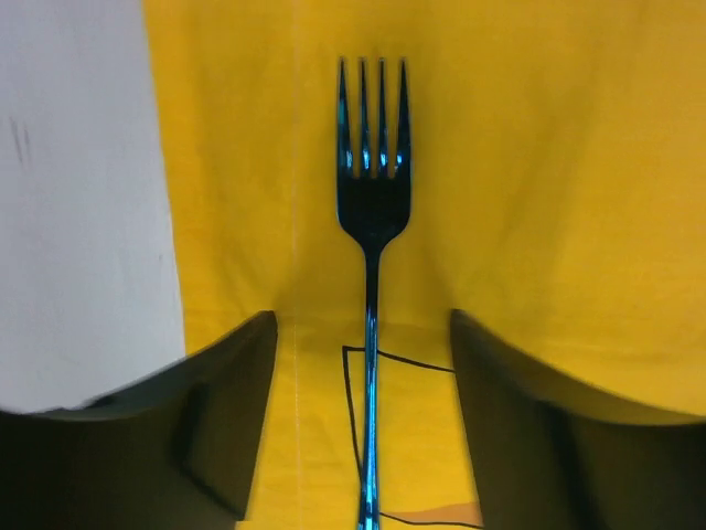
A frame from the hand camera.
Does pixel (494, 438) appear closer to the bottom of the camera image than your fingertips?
yes
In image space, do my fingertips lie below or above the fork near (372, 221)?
below
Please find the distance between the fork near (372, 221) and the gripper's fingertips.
0.035 meters
